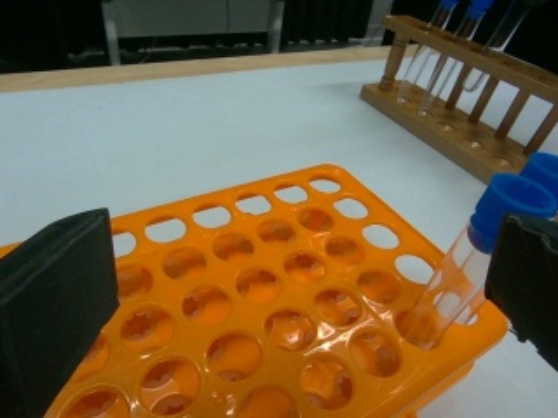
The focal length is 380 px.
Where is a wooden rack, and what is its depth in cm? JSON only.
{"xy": [476, 143], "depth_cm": 34.0}
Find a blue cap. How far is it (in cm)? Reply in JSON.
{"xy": [548, 169], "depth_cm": 10.8}
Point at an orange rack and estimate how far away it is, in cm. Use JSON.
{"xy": [274, 267], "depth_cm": 15.9}
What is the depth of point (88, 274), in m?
0.08
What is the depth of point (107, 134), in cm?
31.3
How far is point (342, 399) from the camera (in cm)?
12.4
